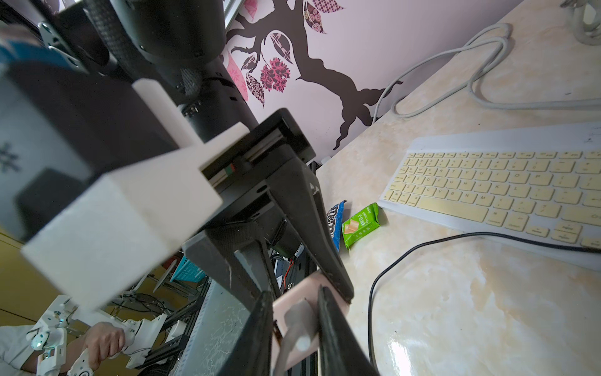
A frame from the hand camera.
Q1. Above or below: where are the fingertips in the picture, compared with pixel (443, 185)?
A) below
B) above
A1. A)

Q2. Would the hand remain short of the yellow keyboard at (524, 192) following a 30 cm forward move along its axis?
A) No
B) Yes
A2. A)

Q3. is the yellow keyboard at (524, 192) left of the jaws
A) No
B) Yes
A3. A)

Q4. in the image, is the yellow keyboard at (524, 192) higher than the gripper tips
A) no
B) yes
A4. B)

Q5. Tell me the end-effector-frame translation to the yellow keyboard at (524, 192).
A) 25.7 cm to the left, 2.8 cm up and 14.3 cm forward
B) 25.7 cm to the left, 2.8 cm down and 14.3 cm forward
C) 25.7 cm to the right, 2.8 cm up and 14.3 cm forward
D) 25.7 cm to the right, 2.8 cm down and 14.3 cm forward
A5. D)

